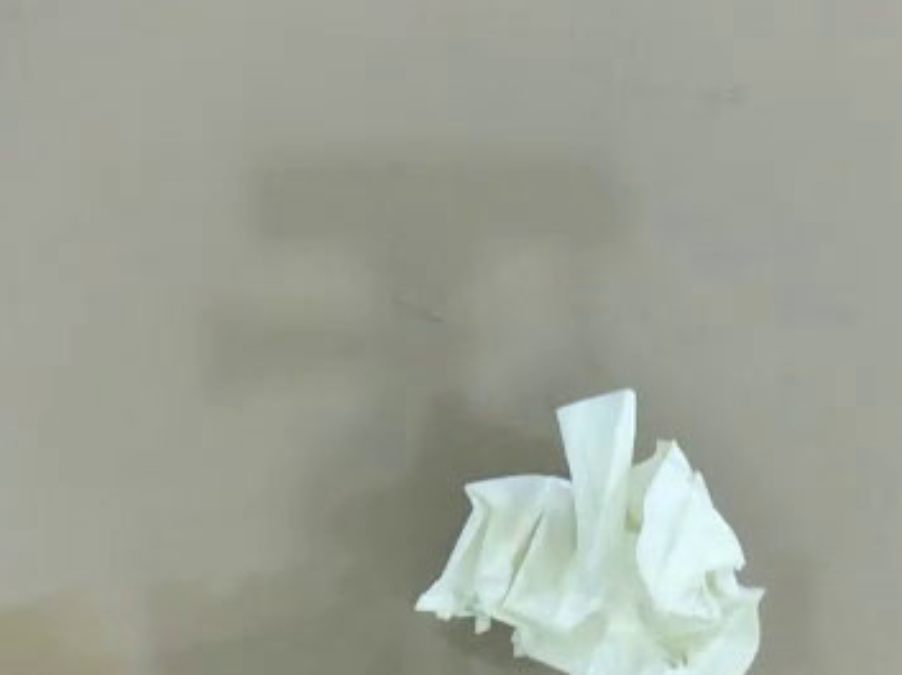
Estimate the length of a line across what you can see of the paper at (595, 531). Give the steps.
Real size ≈ 6.5 cm
Edge pixels: (478, 481), (757, 601)
Apparent size = √((757 - 478)² + (601 - 481)²) = 304 px
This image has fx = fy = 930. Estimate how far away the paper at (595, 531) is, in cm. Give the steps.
Depth = focal length × real size / apparent size = 930 × 6.5 / 304 = 19.9 cm
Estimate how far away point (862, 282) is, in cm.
21.0
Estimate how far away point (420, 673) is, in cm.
20.9
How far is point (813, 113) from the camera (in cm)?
20.3
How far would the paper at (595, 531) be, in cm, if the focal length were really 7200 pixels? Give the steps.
Depth = focal length × real size / apparent size = 7200 × 6.5 / 304 = 153.9 cm
